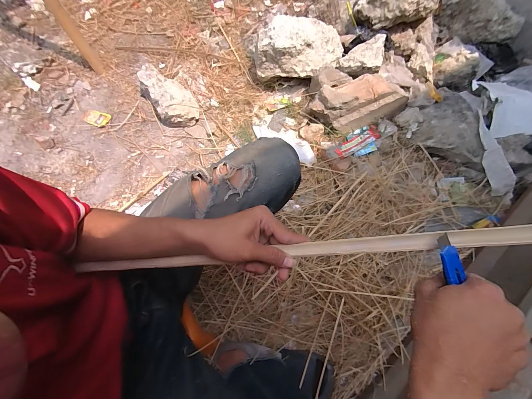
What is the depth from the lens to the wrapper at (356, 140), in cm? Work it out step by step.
Edges: (336, 153), (376, 129)
Real span across the line of sight ≈ 18.9 cm
Apparent span = √((376 - 336)² + (153 - 129)²) = 47 px
Focal length ≈ 250 px
Distance from the camera = focal length × real span / apparent span = 250 × 18.9 / 47 = 100.5 cm
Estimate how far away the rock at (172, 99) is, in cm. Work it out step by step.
Edges: (144, 64), (190, 126)
Real span across the line of sight ≈ 32.9 cm
Apparent span = √((190 - 144)² + (126 - 64)²) = 77 px
Distance from the camera = focal length × real span / apparent span = 250 × 32.9 / 77 = 106.8 cm
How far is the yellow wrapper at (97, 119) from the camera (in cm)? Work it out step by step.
Edges: (85, 115), (109, 122)
Real span across the line of sight ≈ 10.8 cm
Apparent span = √((109 - 85)² + (122 - 115)²) = 25 px
Distance from the camera = focal length × real span / apparent span = 250 × 10.8 / 25 = 108.0 cm
